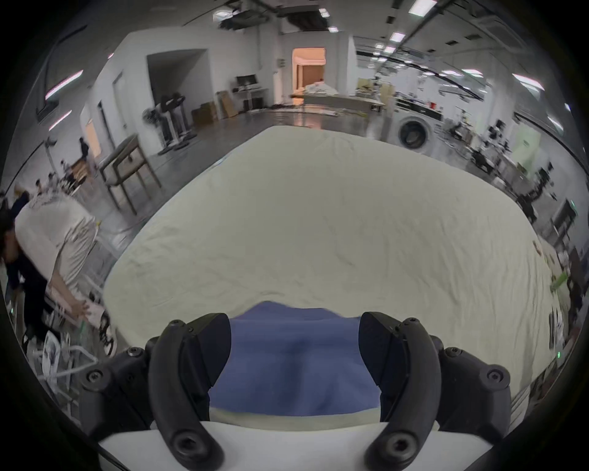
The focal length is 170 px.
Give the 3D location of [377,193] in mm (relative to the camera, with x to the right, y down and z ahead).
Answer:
(232, -121, 447)

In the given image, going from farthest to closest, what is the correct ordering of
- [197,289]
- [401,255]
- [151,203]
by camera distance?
[151,203]
[401,255]
[197,289]

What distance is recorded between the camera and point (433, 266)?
0.290 m

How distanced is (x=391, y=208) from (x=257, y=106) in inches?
231.11

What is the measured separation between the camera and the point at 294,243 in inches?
12.85

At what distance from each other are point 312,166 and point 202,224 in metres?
0.383

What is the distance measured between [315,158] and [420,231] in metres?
0.417

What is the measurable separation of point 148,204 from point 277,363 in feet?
6.866

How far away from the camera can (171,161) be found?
2.201 metres

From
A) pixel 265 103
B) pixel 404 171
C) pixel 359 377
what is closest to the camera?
pixel 359 377

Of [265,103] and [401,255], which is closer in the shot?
[401,255]

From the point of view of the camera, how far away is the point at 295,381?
0.533ft

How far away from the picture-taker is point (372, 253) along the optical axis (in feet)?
1.032

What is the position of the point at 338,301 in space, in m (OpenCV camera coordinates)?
(0.067, 0.103, 0.253)

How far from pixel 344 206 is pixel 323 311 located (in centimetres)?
25.9

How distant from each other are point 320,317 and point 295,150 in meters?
0.600

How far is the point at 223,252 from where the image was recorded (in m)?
0.307

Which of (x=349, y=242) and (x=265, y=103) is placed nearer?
(x=349, y=242)

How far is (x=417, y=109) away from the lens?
1174 mm

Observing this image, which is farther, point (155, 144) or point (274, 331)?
point (155, 144)

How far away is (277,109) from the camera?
181.47 inches

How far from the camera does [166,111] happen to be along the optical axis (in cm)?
201.0

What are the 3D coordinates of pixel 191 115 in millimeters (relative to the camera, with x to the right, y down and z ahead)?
(-3020, -3537, 3693)
